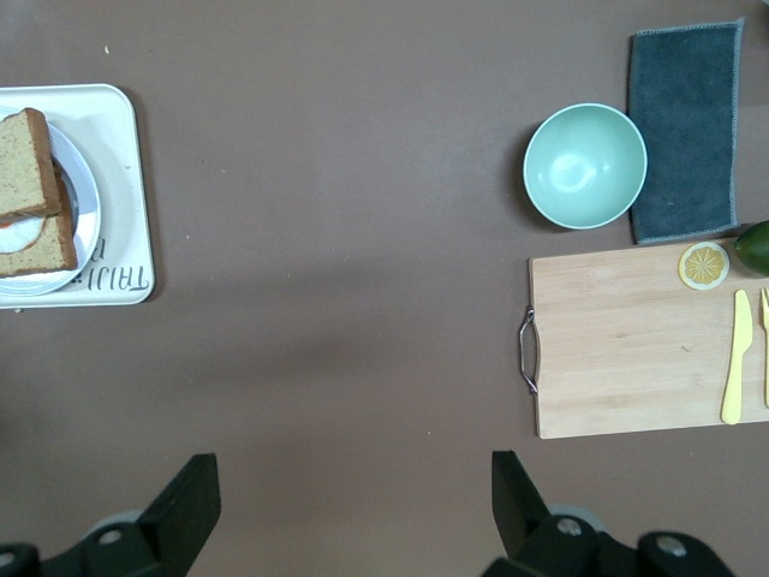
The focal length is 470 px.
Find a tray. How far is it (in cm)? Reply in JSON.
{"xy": [94, 114], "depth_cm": 55.6}
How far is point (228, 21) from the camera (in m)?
0.54
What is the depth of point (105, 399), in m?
0.62
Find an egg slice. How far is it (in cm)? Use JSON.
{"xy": [17, 235], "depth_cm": 55.8}
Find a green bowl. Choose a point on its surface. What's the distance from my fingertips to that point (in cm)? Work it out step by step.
Where the fingertips would meet: pixel (356, 459), depth ≈ 16.4 cm
Green bowl: pixel (585, 155), depth ≈ 53.5 cm
Forward = object depth − fingertip depth = 53.5 − 16.4 = 37.1 cm
Right of the fingertips ≈ 24.0 cm
Down from the fingertips ≈ -21.6 cm
Straight-line distance = √(forward² + right² + down²) = √(37.1² + 24.0² + (-21.6)²) = 49.2 cm
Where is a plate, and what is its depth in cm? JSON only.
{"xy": [78, 179], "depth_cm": 56.6}
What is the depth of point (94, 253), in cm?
58.7
